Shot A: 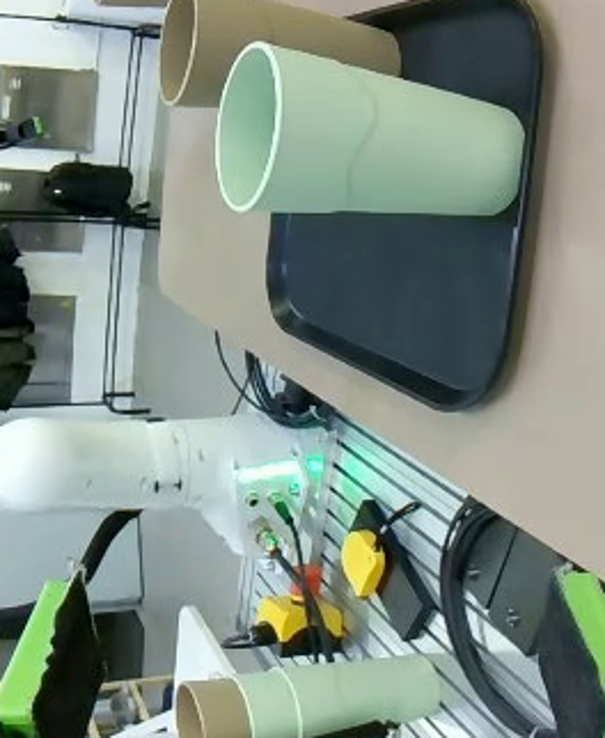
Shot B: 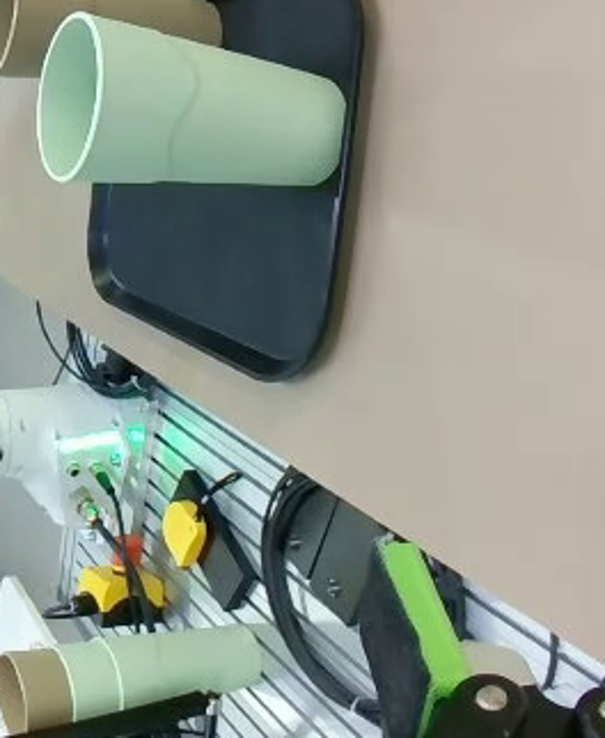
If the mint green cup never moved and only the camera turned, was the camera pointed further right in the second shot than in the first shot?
yes
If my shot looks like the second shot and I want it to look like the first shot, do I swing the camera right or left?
left
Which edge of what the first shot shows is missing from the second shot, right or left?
left
